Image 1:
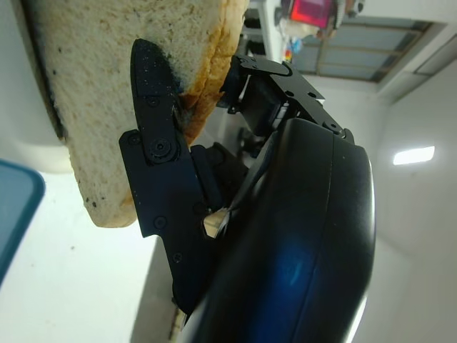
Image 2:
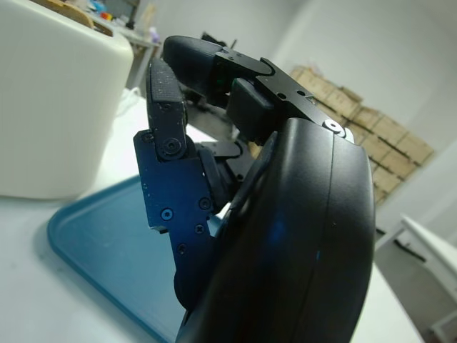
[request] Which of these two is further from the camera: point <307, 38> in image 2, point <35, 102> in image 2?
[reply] point <307, 38> in image 2
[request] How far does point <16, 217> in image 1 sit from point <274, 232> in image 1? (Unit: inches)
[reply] 13.9
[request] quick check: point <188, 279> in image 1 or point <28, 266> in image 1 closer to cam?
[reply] point <188, 279> in image 1
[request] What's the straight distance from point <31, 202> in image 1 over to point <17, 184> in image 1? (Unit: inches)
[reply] 1.3
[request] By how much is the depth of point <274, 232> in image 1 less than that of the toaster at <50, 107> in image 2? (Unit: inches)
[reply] 4.6
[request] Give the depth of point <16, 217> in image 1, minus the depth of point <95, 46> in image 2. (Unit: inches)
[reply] 4.3
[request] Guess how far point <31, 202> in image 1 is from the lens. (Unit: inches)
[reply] 11.1
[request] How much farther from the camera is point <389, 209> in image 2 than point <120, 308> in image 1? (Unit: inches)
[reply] 97.1
